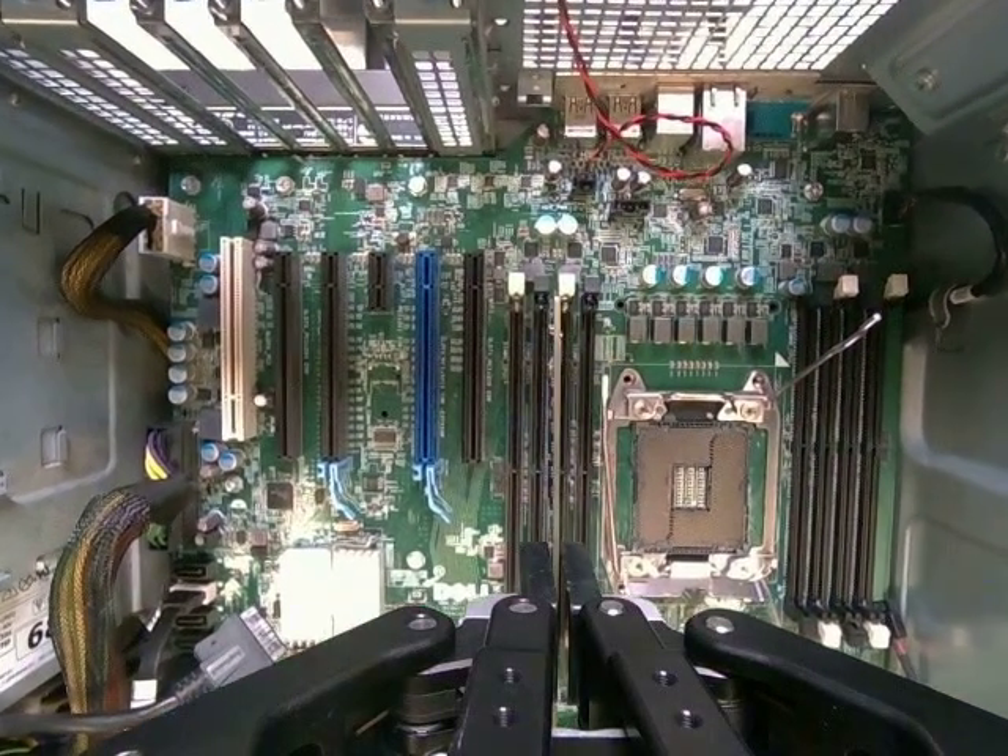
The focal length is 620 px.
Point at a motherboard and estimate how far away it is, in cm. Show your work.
Pixel: (446, 361)
Edges: (170, 375), (898, 373)
Apparent size = √((898 − 170)² + (375 − 373)²) = 728 px
Actual size ≈ 31.5 cm
Depth = focal length × actual size / apparent size = 620 × 31.5 / 728 = 26.8 cm
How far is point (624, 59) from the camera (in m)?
0.217
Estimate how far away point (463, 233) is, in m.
0.267
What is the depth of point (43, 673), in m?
0.213
